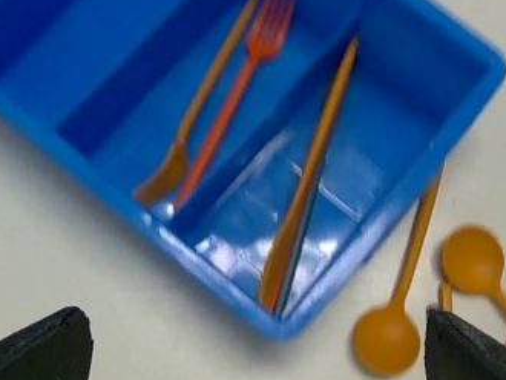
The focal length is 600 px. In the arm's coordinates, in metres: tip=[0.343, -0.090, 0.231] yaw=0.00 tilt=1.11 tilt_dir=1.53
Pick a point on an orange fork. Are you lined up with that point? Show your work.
Orange fork: pixel (269, 31)
Where the gripper would land if lowered vertically: (238, 364)
Error right in the image ≈ 0.016 m
Error up in the image ≈ 0.218 m
Image right, in the arm's axes = (cos(yaw), sin(yaw)) = (cos(0.00), sin(0.00)) = (1.000, 0.000)
Image up, in the arm's axes = (-sin(yaw), cos(yaw)) = (0.000, 1.000)
Move = error right · image right + error up · image up = 0.016 · (1.000, 0.000) + 0.218 · (0.000, 1.000) = (0.016, 0.218) m
Target = tip + move = (0.343, -0.090) + (0.016, 0.218) = (0.359, 0.128) m
Length of the move = √(0.016² + 0.218²) = 0.219 m
Lined up (within 0.02 m)? 0.219 ≥ 0.02, so no
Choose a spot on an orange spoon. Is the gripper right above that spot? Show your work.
Orange spoon: pixel (474, 261)
Where the gripper would land if lowered vertically: (238, 364)
Error right in the image ≈ 0.146 m
Error up in the image ≈ 0.064 m
Image right, in the arm's axes = (cos(yaw), sin(yaw)) = (cos(0.00), sin(0.00)) = (1.000, 0.000)
Image up, in the arm's axes = (-sin(yaw), cos(yaw)) = (0.000, 1.000)
Move = error right · image right + error up · image up = 0.146 · (1.000, 0.000) + 0.064 · (0.000, 1.000) = (0.146, 0.064) m
Target = tip + move = (0.343, -0.090) + (0.146, 0.064) = (0.489, -0.026) m
Length of the move = √(0.146² + 0.064²) = 0.159 m
Lined up (within 0.02 m)? 0.159 ≥ 0.02, so no
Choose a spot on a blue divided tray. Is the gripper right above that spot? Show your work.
Blue divided tray: pixel (82, 3)
Where the gripper would land if lowered vertically: (238, 364)
Error right in the image ≈ -0.110 m
Error up in the image ≈ 0.237 m
Image right, in the arm's axes = (cos(yaw), sin(yaw)) = (cos(0.00), sin(0.00)) = (1.000, 0.000)
Image up, in the arm's axes = (-sin(yaw), cos(yaw)) = (0.000, 1.000)
Move = error right · image right + error up · image up = -0.110 · (1.000, 0.000) + 0.237 · (0.000, 1.000) = (-0.110, 0.237) m
Target = tip + move = (0.343, -0.090) + (-0.110, 0.237) = (0.233, 0.147) m
Length of the move = √((-0.110)² + 0.237²) = 0.261 m
Lined up (within 0.02 m)? 0.261 ≥ 0.02, so no
